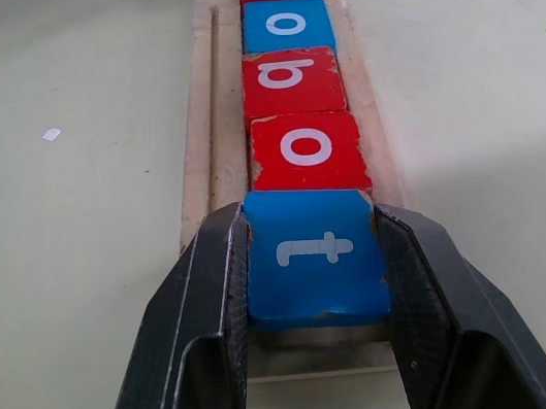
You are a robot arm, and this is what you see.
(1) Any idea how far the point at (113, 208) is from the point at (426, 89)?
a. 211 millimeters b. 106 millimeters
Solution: b
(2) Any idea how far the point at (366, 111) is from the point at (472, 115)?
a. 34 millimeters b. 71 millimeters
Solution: a
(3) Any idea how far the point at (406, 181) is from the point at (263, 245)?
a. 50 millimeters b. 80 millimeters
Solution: a
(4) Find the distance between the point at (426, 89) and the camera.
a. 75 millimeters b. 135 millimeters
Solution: b
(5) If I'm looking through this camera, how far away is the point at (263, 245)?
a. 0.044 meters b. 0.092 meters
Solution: b
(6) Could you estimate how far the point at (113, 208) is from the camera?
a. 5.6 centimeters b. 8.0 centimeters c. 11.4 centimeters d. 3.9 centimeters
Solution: c
